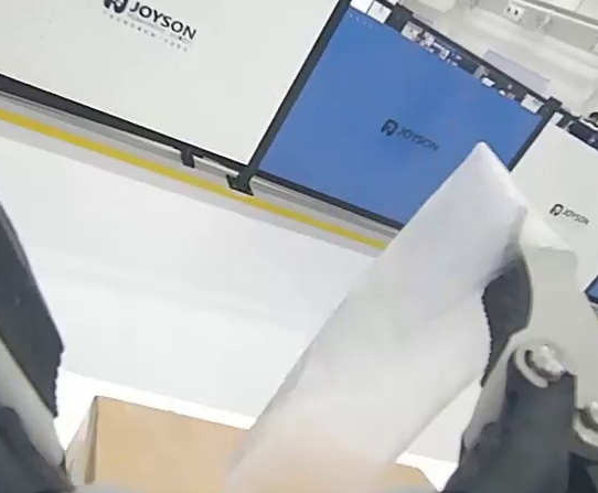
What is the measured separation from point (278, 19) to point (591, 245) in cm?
290.0

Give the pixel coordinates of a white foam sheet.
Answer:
[398,332]

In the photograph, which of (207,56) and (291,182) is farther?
(291,182)

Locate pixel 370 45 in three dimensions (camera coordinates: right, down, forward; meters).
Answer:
(0.353, -0.980, 2.520)

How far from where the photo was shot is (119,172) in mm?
2239

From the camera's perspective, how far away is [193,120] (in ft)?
8.138

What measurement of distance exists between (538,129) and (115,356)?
2.758m

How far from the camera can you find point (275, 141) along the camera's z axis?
106.01 inches

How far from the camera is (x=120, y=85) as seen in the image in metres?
2.265

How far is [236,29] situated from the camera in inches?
89.34

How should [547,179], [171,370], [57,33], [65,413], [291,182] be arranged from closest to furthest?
1. [65,413]
2. [171,370]
3. [57,33]
4. [291,182]
5. [547,179]

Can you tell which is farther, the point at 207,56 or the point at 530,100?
the point at 530,100

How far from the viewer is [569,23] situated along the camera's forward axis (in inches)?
323.33

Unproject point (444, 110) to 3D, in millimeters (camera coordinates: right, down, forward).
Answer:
(795, -742, 2887)

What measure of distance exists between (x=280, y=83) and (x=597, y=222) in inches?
101.82

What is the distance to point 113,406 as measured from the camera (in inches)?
15.09

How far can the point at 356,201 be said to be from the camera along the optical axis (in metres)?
3.094

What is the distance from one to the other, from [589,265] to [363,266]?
2185 millimetres
